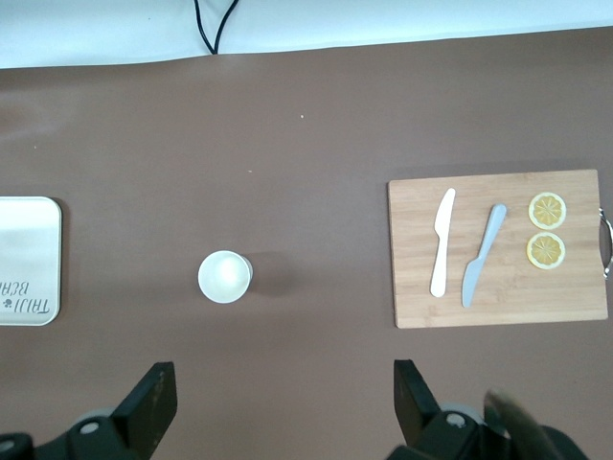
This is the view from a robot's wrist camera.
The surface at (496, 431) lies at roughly 0.103 m from the camera.
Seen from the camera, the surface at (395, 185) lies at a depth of 0.599 m.
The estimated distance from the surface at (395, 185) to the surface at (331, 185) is 0.103 m.
